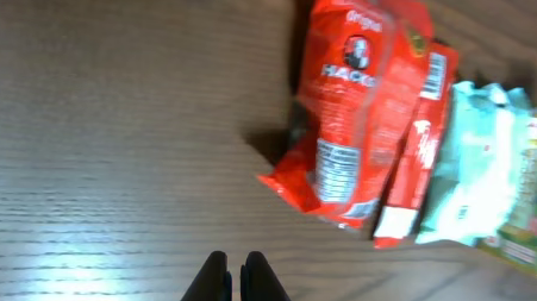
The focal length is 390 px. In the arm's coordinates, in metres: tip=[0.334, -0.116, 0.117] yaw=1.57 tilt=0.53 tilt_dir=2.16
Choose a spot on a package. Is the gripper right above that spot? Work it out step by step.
Package: at (532, 242)
Where the gripper would land: (128, 162)
Offset right in the image ~ 0.306 m
Offset up in the image ~ -0.086 m
Image right, in the arm's axes = (cos(yaw), sin(yaw)) = (cos(1.57), sin(1.57)) = (0.001, 1.000)
Image up, in the arm's axes = (-sin(yaw), cos(yaw)) = (-1.000, 0.001)
Move = offset right * image right + offset up * image up = 0.306 * (0.001, 1.000) + (-0.086) * (-1.000, 0.001) = (0.086, 0.306) m
New position = tip + move = (0.334, -0.116) + (0.086, 0.306) = (0.420, 0.190) m
Distance to move = sqrt(0.086**2 + 0.306**2) = 0.318 m
Lined up (within 0.02 m)? 0.318 >= 0.02, so no
